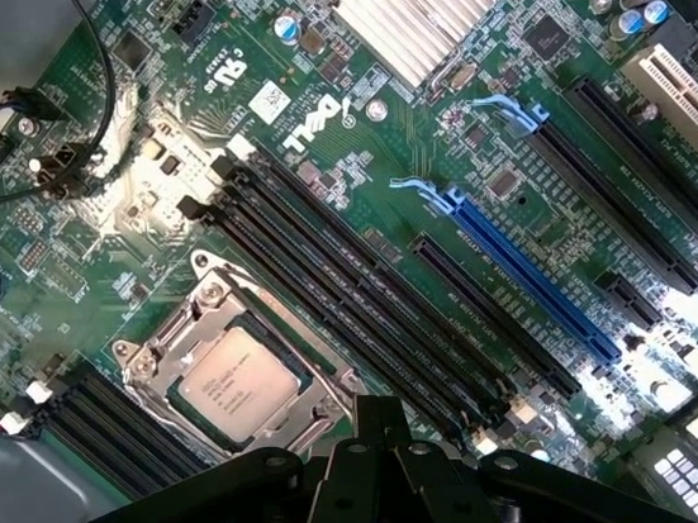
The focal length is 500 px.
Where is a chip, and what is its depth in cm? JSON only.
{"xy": [132, 52], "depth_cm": 19.2}
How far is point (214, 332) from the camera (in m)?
0.20
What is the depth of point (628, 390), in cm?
20.6
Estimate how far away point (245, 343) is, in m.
0.20
